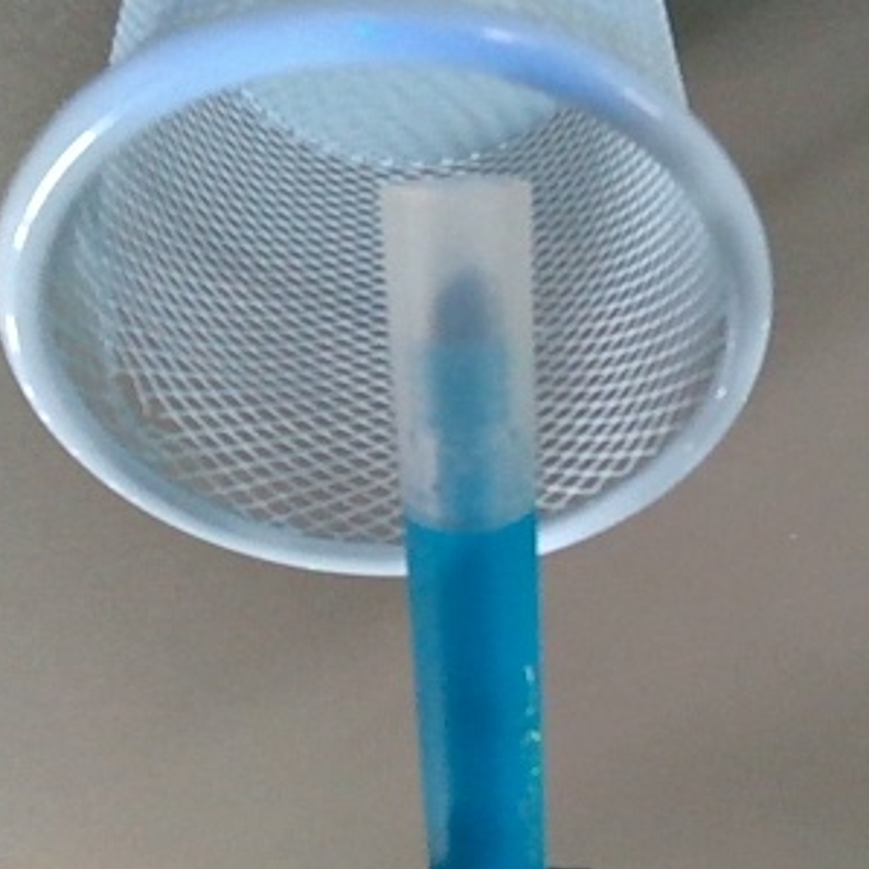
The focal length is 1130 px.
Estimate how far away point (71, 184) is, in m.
0.11
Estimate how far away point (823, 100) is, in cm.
22.0
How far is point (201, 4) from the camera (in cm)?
10.8
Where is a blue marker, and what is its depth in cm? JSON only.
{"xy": [457, 236], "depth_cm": 11.3}
